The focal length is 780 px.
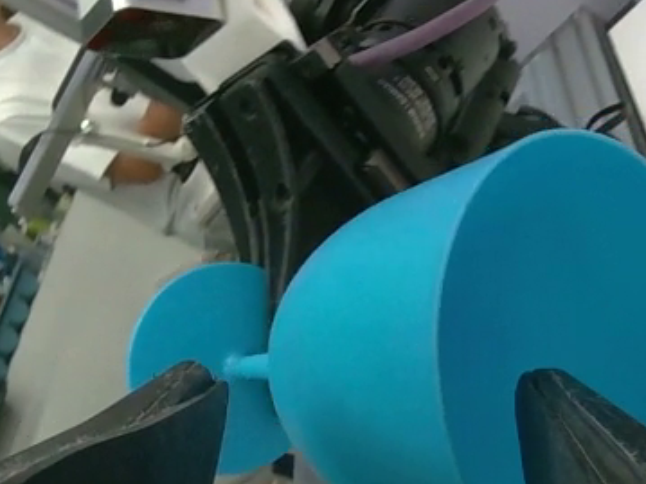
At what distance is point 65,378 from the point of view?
2.525 meters

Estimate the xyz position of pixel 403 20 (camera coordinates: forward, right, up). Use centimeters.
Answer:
(33.1, 3.5, 9.3)

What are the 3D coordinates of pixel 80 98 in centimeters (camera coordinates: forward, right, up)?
(97.0, -29.1, 17.3)

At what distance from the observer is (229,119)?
29.9cm

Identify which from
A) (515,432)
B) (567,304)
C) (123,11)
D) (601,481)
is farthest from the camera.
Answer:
(123,11)

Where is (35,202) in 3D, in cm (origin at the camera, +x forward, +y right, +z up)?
(99.1, -35.3, 4.8)

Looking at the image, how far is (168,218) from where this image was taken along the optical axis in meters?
1.817

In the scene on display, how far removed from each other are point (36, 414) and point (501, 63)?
7.585ft

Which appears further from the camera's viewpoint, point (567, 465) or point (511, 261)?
point (511, 261)

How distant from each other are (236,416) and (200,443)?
0.472 feet

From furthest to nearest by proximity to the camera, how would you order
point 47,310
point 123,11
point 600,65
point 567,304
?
point 47,310
point 600,65
point 123,11
point 567,304

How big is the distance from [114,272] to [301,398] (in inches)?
109.29

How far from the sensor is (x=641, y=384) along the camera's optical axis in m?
0.171

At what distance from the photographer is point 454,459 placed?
4.88 inches

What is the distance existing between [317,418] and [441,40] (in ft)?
0.703

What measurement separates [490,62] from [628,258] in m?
0.205

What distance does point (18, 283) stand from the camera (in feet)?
8.757

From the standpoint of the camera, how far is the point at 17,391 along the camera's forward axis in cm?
241.7

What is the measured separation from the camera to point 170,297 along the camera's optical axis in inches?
10.76

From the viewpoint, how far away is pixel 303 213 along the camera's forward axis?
0.936 ft

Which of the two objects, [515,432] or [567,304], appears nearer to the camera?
[515,432]

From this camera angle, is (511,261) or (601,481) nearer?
(601,481)

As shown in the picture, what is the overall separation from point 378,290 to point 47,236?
2880 millimetres
